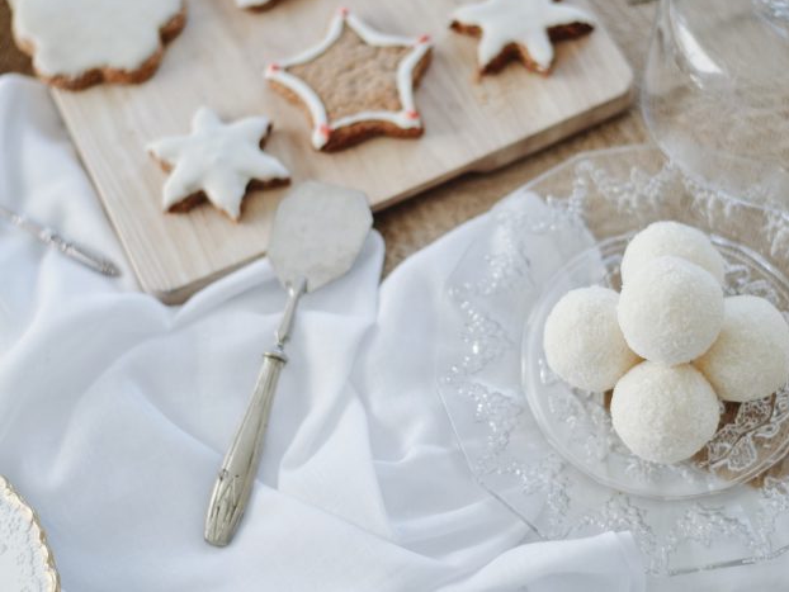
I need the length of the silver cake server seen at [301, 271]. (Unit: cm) 22.1 cm.
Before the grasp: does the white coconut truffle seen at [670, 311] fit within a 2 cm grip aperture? Nope.
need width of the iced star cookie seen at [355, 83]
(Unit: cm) 9.2 cm.
